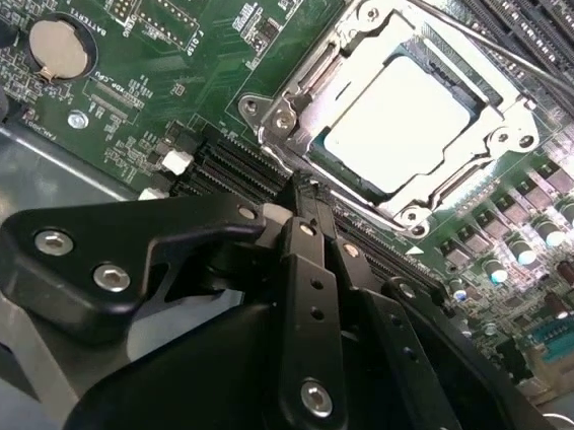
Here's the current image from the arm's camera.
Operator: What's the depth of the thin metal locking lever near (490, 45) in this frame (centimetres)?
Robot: 13.9 centimetres.
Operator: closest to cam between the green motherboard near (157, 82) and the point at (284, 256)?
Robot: The point at (284, 256).
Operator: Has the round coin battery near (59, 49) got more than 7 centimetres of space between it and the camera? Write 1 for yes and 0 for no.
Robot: 1
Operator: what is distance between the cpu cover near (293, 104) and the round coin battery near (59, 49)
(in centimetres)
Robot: 8.4 centimetres.
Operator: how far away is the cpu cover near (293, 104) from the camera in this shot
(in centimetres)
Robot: 14.9 centimetres.
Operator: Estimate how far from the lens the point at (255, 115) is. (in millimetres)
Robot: 155 millimetres.
